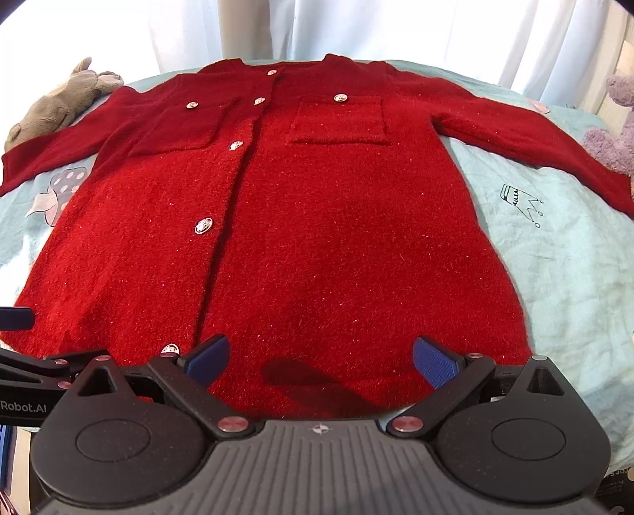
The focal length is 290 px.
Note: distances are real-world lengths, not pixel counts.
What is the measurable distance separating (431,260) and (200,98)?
38.8 cm

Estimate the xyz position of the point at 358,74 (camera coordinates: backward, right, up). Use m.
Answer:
(-0.385, 0.057, 0.302)

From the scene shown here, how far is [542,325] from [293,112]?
1.129ft

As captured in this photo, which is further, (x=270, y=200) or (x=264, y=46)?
(x=264, y=46)

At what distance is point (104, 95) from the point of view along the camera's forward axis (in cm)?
46.2

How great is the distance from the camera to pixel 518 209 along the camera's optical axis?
0.259 metres

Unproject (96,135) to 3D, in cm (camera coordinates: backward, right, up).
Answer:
(-33.4, -35.7, 21.3)

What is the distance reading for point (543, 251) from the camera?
0.233m

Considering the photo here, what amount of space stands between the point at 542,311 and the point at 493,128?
10.06 inches

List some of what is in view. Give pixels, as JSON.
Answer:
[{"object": "purple plush toy", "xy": [615, 153]}]

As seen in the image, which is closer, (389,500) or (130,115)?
(389,500)

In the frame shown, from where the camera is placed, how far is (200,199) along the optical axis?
0.242 meters

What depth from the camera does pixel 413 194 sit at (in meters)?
0.244

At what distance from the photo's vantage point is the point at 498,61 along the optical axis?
0.414 meters

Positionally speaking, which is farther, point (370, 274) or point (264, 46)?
point (264, 46)

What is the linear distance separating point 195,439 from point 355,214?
0.200 meters

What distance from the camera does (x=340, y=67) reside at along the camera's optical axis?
15.89 inches

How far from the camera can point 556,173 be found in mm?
284
